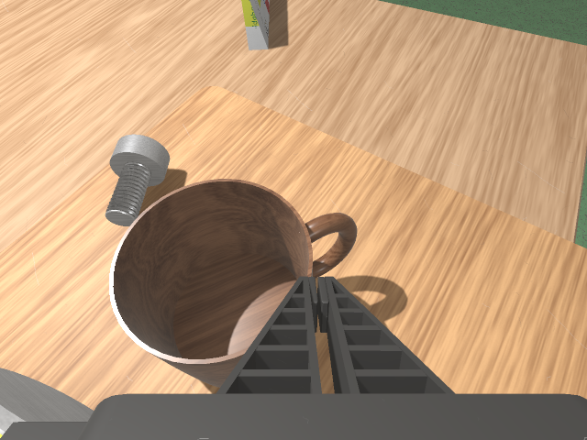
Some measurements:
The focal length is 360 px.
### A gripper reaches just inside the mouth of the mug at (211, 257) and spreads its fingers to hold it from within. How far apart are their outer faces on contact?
3.2 in.

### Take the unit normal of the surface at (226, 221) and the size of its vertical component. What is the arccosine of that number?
89°.

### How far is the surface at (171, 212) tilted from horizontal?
90°.

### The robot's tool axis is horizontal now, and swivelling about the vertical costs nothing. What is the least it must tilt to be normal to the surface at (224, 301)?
90°.

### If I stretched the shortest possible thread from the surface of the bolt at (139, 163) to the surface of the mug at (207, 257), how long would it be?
2.1 in.

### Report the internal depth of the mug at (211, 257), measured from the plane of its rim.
2.9 in.

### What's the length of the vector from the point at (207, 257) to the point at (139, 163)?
3.5 in.

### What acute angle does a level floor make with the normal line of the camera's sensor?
57°.

